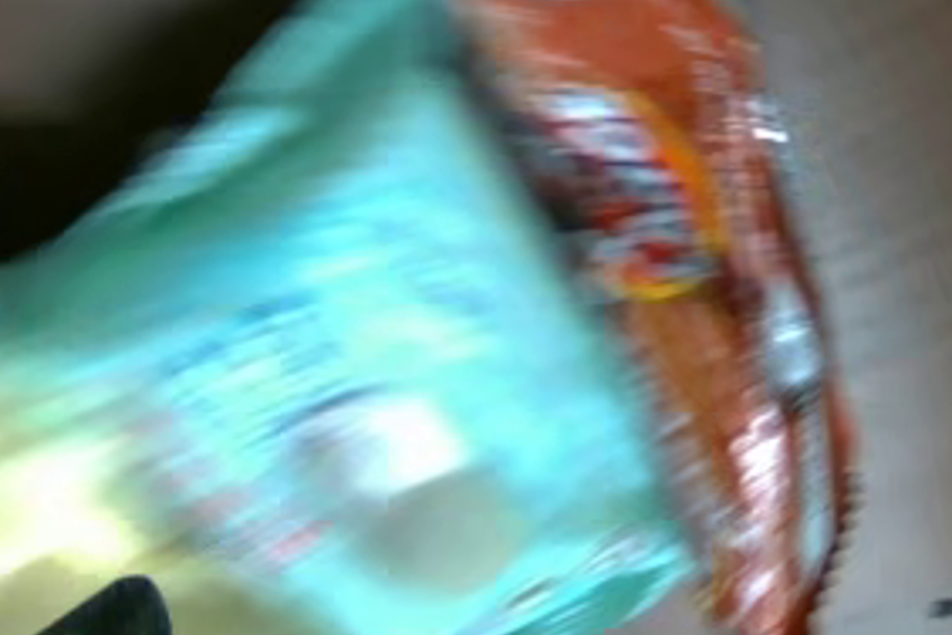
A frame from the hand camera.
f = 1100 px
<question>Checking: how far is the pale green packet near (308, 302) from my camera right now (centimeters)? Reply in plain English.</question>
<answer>The pale green packet near (308, 302) lies at roughly 13.7 centimeters from the camera.</answer>
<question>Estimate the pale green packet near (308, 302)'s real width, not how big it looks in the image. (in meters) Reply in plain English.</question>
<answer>The estimated width of the pale green packet near (308, 302) is 0.065 meters.</answer>
